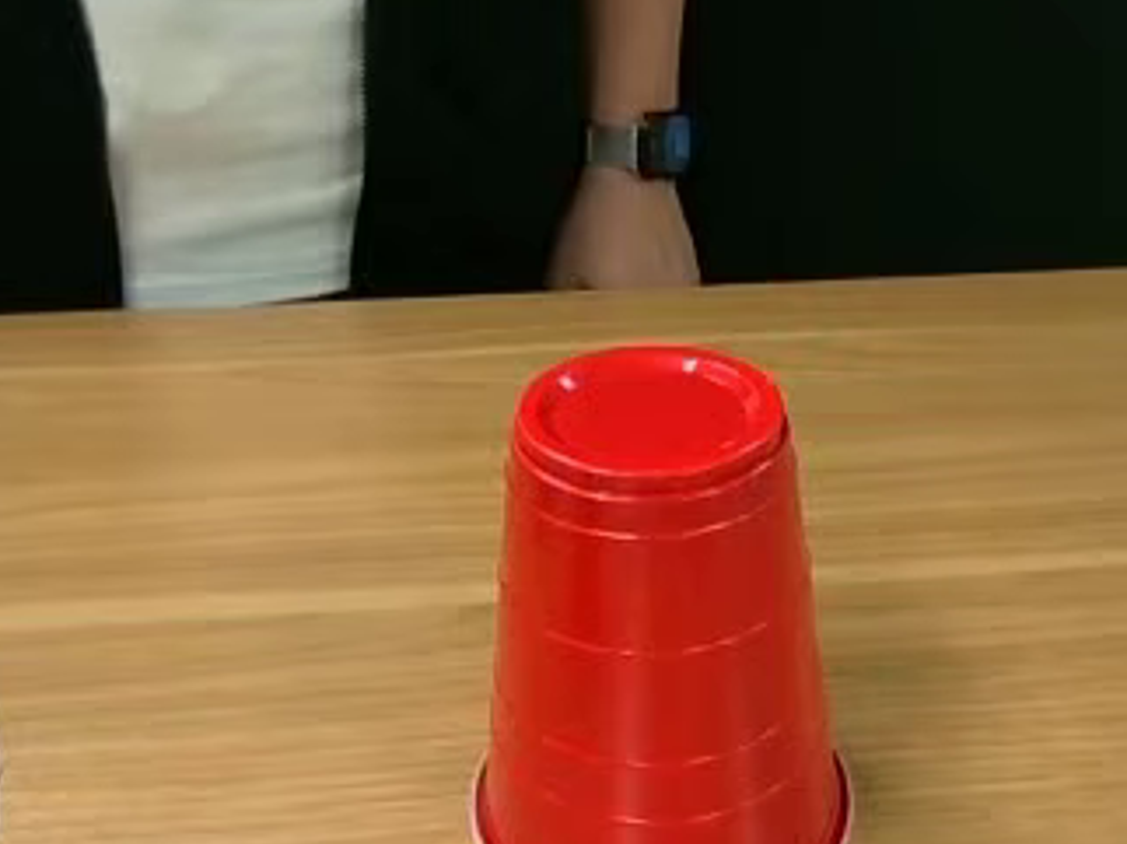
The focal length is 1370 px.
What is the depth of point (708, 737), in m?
0.300
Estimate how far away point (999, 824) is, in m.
0.338
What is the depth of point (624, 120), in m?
0.719
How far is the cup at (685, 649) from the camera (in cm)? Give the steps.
Physical size ≈ 7.4 cm
Endpoints: (498, 649), (817, 649)
Size in the image = 817 - 498 = 319 px
Depth = focal length · physical size / size in the image = 1370 · 7.4 / 319 = 31.8 cm
